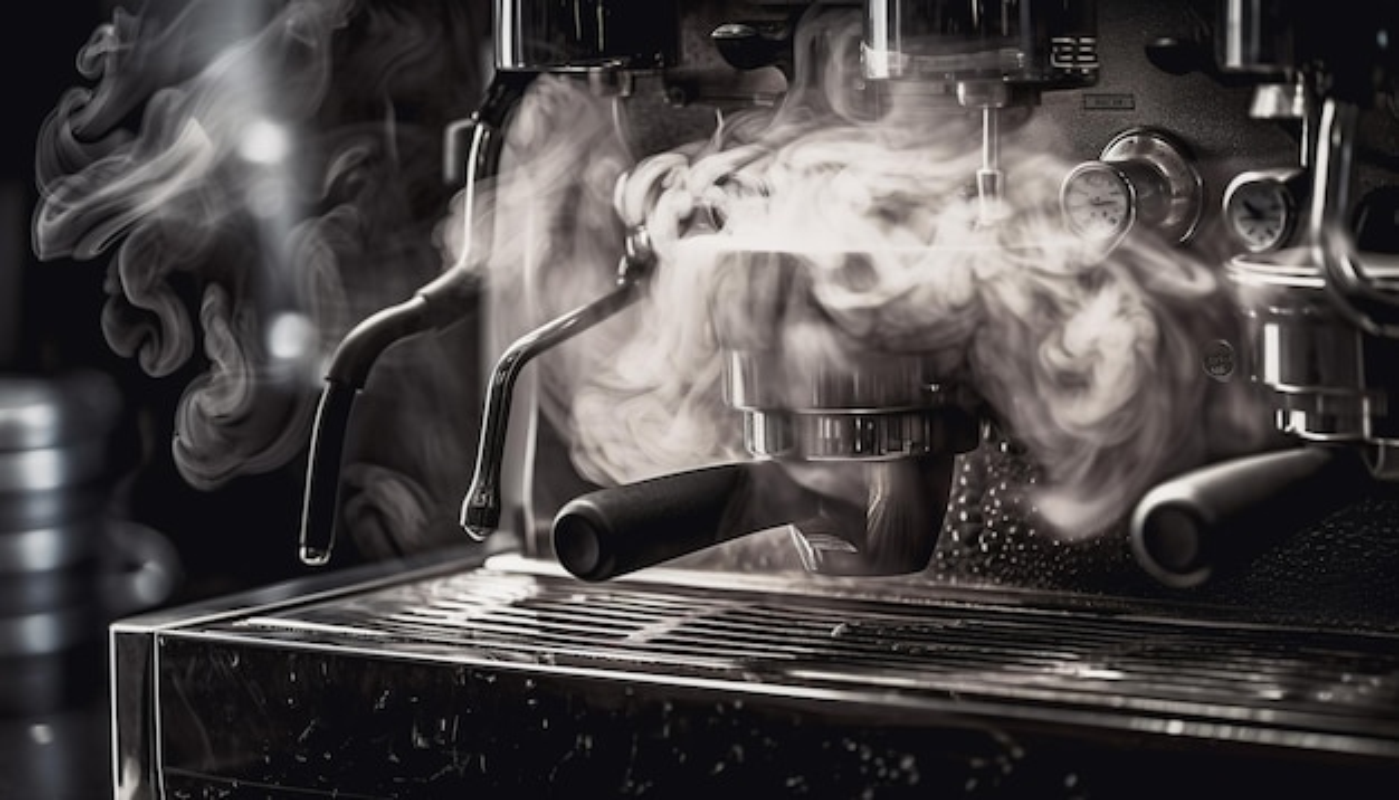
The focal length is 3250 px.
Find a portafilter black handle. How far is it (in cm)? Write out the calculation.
Position in the image: (671, 517)
Edge pixels: (555, 546), (805, 490)
Size in pixels = sqrt((805 - 555)**2 + (546 - 490)**2) = 256 px
True size ~ 8.5 cm
Depth = focal length * true size / size in pixels = 3250 * 8.5 / 256 = 107.9 cm
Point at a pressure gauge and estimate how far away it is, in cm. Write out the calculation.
Position in the image: (1134, 191)
Edge pixels: (1060, 204), (1198, 177)
Size in pixels = sqrt((1198 - 1060)**2 + (204 - 177)**2) = 141 px
True size ~ 4.9 cm
Depth = focal length * true size / size in pixels = 3250 * 4.9 / 141 = 112.9 cm
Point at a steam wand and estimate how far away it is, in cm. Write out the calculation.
Position in the image: (396, 327)
Edge pixels: (302, 559), (521, 77)
Size in pixels = sqrt((521 - 302)**2 + (559 - 77)**2) = 529 px
True size ~ 19.1 cm
Depth = focal length * true size / size in pixels = 3250 * 19.1 / 529 = 117.3 cm
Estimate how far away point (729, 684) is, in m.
1.049
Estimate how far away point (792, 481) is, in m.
1.149
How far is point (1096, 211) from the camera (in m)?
1.126
